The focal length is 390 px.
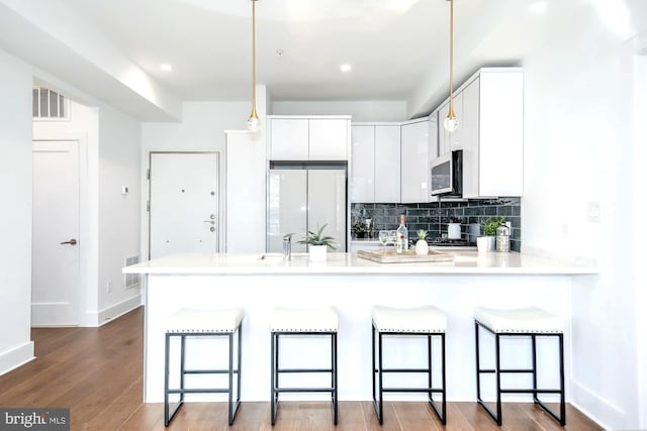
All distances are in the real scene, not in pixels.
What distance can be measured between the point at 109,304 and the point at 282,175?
2.46 m

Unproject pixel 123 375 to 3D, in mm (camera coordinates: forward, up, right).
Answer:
(2945, -1200, -1490)

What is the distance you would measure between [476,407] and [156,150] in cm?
469

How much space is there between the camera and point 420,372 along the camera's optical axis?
2555mm

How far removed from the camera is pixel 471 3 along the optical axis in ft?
9.03

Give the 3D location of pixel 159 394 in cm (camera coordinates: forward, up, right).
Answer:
(253, -115, -105)

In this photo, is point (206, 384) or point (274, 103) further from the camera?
point (274, 103)

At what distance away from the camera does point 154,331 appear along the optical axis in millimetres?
2525

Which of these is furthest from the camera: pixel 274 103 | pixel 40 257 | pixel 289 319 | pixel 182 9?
pixel 274 103

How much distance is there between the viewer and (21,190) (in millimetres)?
3131

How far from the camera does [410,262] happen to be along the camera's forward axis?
2469 mm

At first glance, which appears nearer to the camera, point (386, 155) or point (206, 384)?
point (206, 384)

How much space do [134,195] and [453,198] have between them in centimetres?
389

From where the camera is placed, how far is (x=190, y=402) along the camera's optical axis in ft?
8.27

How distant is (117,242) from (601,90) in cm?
478

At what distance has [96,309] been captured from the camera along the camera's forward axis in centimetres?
424

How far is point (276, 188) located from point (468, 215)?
215 centimetres

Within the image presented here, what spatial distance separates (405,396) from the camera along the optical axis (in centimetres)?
254

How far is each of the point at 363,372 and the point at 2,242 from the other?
2.80m

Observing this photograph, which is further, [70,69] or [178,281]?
[70,69]

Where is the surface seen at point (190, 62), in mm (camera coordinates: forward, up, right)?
(3848, 1498, -1296)

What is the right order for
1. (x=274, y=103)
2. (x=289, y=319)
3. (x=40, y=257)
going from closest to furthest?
(x=289, y=319), (x=40, y=257), (x=274, y=103)

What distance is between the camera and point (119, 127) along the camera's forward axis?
15.3 ft
